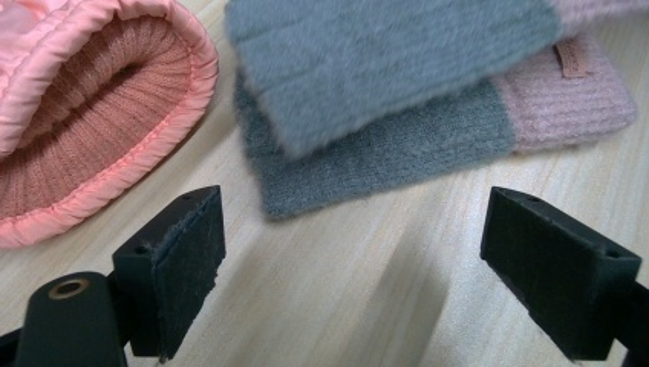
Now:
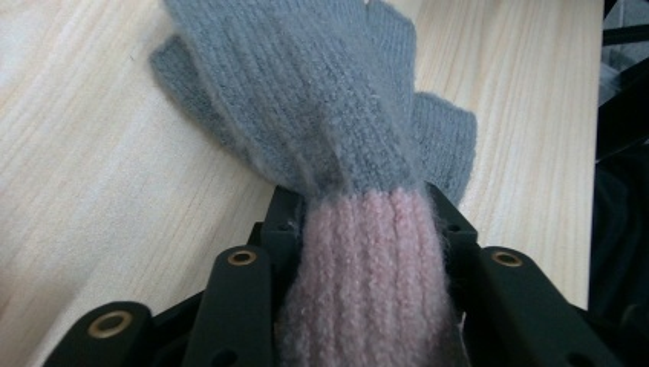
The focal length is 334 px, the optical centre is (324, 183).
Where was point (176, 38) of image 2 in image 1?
out of view
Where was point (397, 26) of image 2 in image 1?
out of view
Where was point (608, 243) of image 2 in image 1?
out of view
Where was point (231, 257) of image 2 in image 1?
on the gripper
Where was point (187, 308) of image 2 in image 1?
on the gripper
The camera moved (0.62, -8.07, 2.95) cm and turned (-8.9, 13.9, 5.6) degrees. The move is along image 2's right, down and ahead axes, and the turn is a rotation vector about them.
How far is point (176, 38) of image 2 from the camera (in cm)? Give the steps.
Match in image 1: out of view, so can't triangulate
Depth ≈ 11.5 cm
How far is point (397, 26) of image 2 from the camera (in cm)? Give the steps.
Match in image 1: out of view, so can't triangulate
Depth ≈ 13.6 cm
